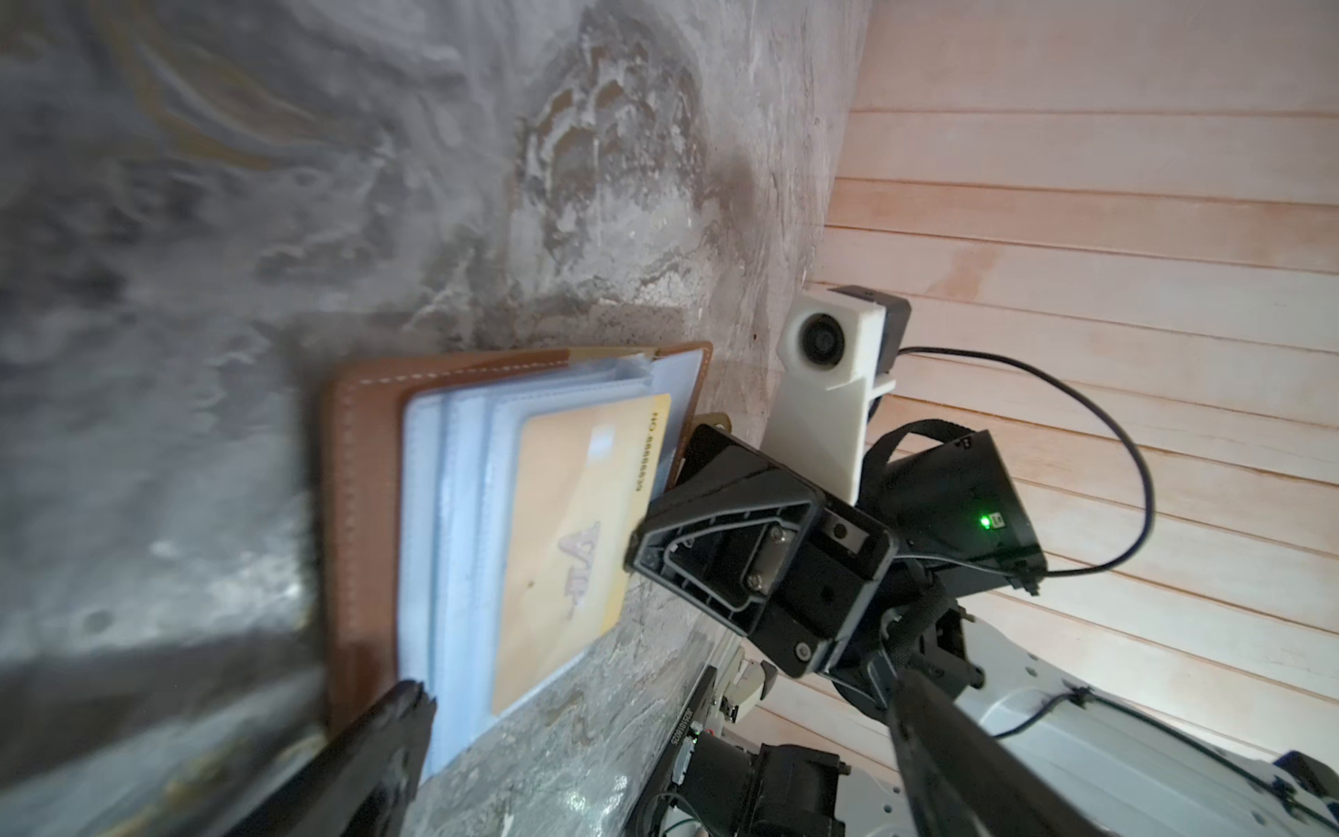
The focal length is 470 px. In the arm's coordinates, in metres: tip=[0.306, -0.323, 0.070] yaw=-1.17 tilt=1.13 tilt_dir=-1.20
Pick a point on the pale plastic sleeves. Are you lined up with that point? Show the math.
Pale plastic sleeves: at (448, 522)
Spot straight below the gripper: (476, 622)
Error right in the picture ≈ -0.001 m
Error up in the picture ≈ 0.029 m
Picture right, in the arm's axes = (cos(yaw), sin(yaw)) = (cos(-1.17), sin(-1.17)) = (0.390, -0.921)
Picture up, in the arm's axes = (-sin(yaw), cos(yaw)) = (0.921, 0.390)
Move = error right · picture right + error up · picture up = -0.001 · (0.390, -0.921) + 0.029 · (0.921, 0.390) = (0.026, 0.012) m
Target = tip + move = (0.306, -0.323) + (0.026, 0.012) = (0.332, -0.311) m
Length of the move = √(0.026² + 0.012²) = 0.029 m
Lined up (within 0.02 m)? 0.029 ≥ 0.02, so no
